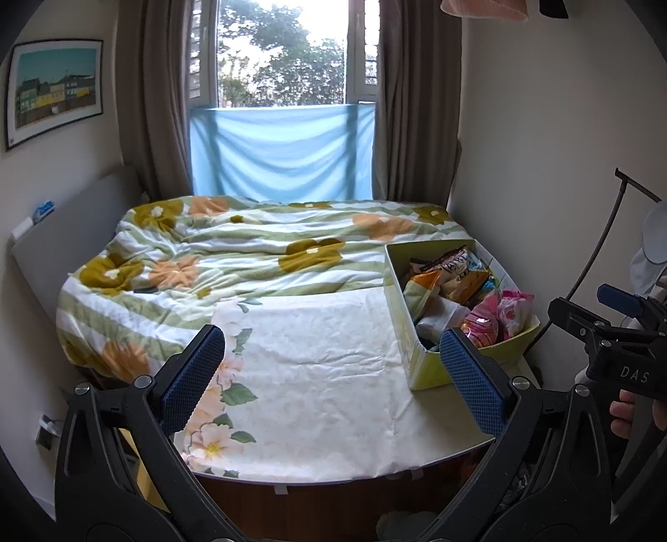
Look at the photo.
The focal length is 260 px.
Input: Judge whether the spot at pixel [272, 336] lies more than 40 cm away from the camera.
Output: Yes
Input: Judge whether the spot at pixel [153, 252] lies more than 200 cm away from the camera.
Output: No
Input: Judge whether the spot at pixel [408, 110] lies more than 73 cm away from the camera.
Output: Yes
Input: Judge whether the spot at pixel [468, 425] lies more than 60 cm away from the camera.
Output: No
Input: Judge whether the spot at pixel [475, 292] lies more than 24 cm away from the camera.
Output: Yes
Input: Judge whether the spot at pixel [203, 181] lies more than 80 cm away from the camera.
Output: Yes
